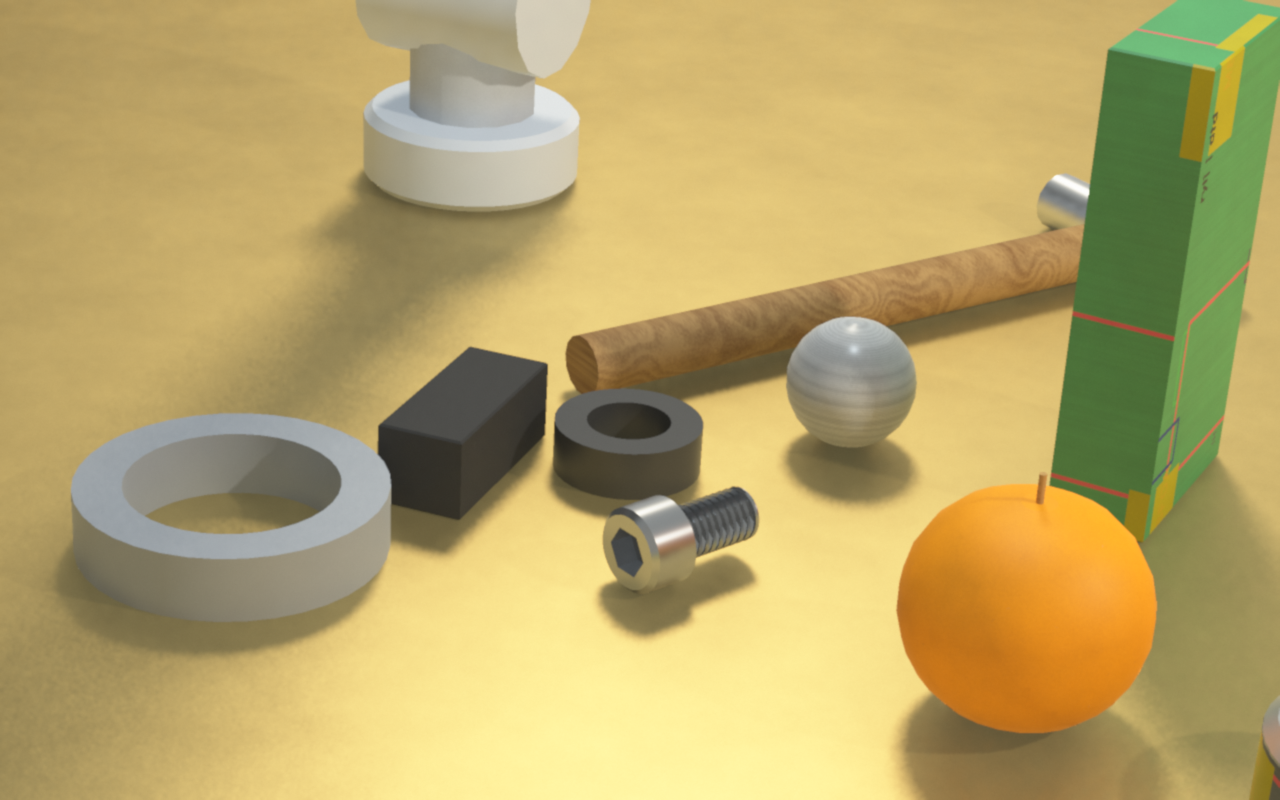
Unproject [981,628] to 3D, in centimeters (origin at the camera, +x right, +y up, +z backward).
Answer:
(10.4, -7.0, -79.5)

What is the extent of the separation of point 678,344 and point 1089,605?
29.4 cm

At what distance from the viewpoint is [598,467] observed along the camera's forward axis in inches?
37.81

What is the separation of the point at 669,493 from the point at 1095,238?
0.599 feet

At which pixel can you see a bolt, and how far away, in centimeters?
[674, 536], 88.9 centimeters

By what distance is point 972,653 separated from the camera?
79.7 centimetres

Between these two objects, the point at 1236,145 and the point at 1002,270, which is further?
the point at 1002,270

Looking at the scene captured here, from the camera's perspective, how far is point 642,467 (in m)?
0.959

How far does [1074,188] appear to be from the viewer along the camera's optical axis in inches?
47.84

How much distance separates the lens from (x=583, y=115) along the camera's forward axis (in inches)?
53.09

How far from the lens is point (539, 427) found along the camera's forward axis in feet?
3.279

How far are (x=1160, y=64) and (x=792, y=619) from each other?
227mm

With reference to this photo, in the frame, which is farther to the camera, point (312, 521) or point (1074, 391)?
point (1074, 391)

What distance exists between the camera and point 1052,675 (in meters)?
0.794

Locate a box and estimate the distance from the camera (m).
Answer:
(464, 431), 0.936 m

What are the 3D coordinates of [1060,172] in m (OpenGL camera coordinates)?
(0.211, 0.114, -1.308)

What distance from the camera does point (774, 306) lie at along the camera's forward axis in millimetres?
1075

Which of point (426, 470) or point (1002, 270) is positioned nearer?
point (426, 470)

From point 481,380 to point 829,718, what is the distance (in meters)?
0.215
